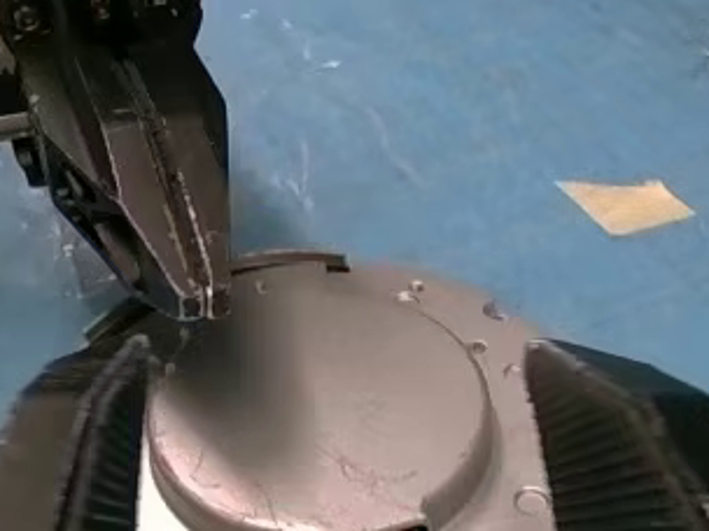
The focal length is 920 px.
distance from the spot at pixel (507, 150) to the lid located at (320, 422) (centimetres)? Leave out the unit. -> 17
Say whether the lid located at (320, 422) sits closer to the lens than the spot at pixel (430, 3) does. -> yes
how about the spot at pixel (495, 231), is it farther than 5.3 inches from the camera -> yes
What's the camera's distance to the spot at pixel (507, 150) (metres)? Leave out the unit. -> 0.30
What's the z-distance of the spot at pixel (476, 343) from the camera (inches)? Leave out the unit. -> 7
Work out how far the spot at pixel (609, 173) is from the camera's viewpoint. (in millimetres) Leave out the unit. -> 286
